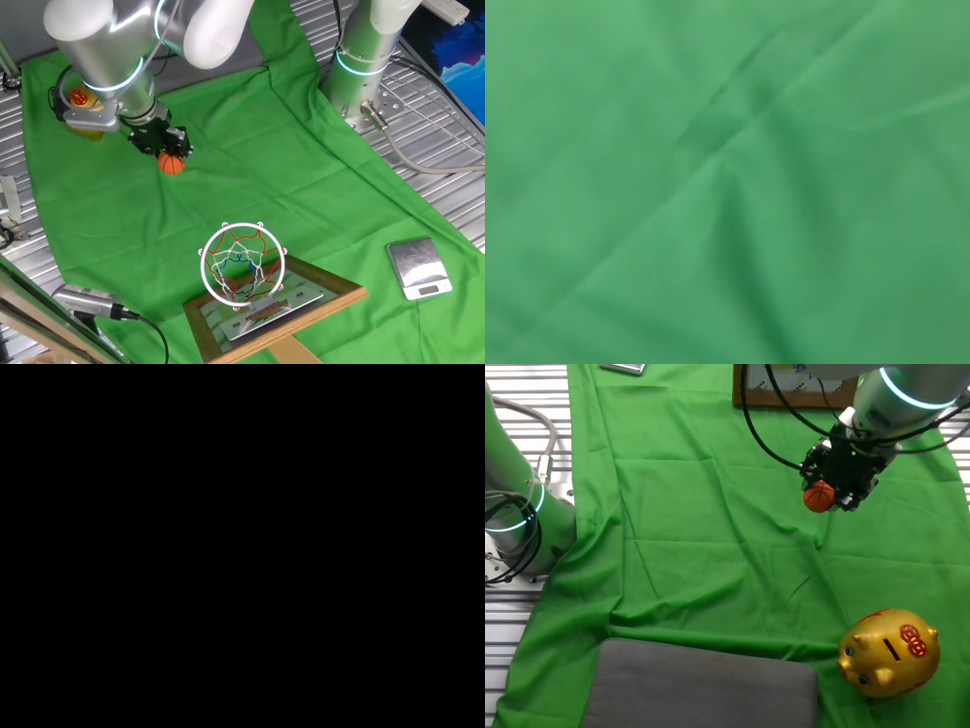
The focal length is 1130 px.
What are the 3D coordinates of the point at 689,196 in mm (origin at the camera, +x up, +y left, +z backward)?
(-7, 16, -500)

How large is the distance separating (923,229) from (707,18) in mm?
129

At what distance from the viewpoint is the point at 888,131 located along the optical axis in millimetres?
500

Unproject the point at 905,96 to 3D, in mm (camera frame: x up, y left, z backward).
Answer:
(35, -74, -498)

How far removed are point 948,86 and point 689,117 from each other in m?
0.107

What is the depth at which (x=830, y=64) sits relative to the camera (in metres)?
0.496

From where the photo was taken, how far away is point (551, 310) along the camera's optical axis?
0.503 meters

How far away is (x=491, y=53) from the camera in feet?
1.611

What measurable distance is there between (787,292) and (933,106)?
0.099 metres

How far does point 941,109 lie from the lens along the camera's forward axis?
0.499 metres

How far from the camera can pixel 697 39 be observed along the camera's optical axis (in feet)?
1.617

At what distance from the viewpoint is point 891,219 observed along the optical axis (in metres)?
0.504

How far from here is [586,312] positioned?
503mm

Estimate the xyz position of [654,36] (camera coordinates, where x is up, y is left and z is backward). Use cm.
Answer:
(6.2, 3.1, -49.2)

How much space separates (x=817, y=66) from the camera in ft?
1.627
